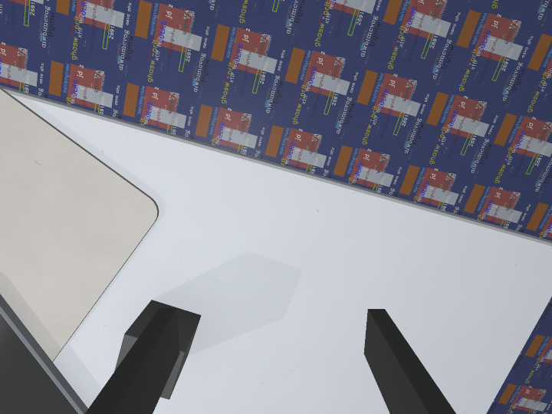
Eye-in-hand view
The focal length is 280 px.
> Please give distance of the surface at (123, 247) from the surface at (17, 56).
around 948 mm
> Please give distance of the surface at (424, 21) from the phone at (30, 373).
around 1024 mm
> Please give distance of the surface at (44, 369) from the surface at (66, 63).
around 871 mm
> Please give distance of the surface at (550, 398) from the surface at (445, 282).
around 1368 mm
